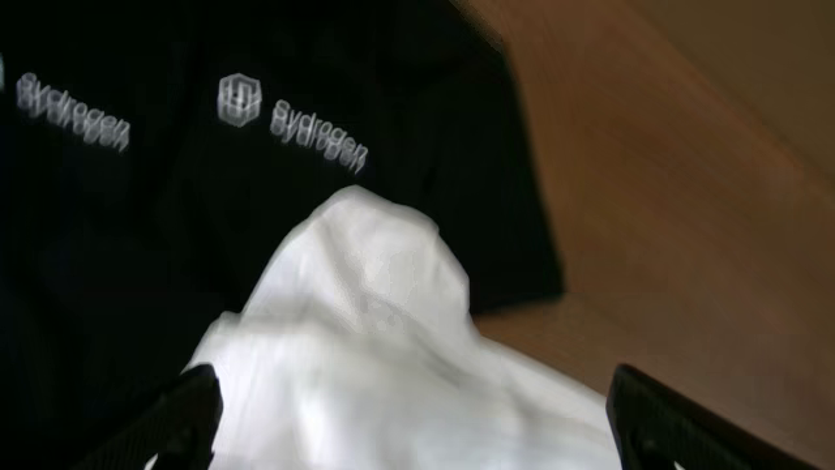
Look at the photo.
Centering the tool tip on the white cloth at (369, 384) calls for a sideways translation of 2.6 cm left.
The forward offset of the white cloth from the gripper's fingertips along the approach axis is 10.3 cm.
